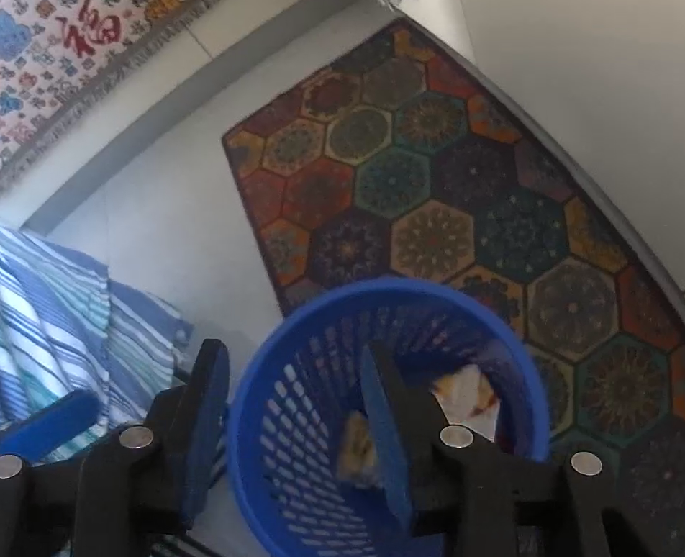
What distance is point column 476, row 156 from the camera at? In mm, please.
It's roughly 664 mm from the lens.
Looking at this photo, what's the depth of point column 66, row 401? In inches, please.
Roughly 6.5 in from the viewpoint.
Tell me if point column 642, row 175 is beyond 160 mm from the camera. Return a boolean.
True
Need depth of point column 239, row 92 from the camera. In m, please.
0.944 m, roughly.
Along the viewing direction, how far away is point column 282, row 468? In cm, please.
41.2 cm, roughly.
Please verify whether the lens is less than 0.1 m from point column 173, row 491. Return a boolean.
True
